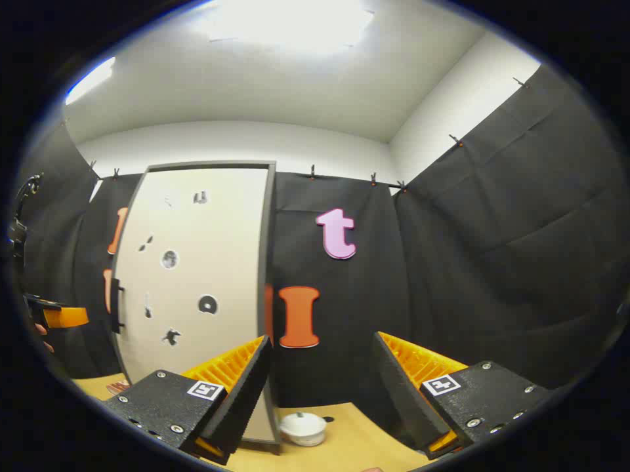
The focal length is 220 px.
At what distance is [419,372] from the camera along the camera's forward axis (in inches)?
2.96

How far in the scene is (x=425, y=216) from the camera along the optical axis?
875mm

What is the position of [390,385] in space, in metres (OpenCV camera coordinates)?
(0.043, 0.097, 0.086)

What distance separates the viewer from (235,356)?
0.320 ft

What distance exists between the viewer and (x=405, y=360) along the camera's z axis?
91 millimetres

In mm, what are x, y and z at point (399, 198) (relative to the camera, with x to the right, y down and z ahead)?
(468, -240, 1085)

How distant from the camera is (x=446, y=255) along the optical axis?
2.355 ft

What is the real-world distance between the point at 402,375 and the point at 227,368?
9.1cm

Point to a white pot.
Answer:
(303, 427)

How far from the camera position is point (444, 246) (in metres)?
0.734

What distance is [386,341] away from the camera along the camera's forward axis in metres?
0.121

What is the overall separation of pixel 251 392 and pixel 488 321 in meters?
0.753

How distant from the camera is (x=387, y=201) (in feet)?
3.608
